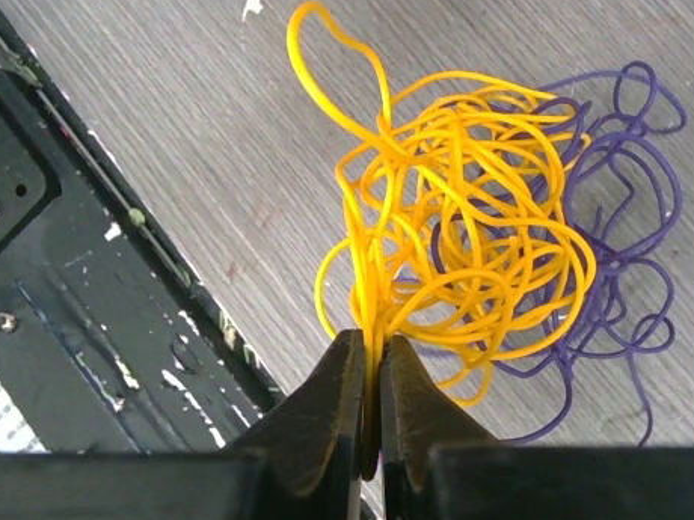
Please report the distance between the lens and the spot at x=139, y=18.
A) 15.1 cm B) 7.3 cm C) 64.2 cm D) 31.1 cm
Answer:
D
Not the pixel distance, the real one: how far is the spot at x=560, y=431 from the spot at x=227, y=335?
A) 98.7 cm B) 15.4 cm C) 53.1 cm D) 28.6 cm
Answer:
B
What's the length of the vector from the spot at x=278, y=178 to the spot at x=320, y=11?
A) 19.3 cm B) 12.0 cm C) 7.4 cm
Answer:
C
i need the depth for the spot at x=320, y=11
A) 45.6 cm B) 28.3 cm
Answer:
B
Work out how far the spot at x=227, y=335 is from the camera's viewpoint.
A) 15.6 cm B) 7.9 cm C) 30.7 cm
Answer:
C
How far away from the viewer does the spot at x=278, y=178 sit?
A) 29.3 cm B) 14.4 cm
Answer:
A
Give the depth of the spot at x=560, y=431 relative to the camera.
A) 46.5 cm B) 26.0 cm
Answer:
B
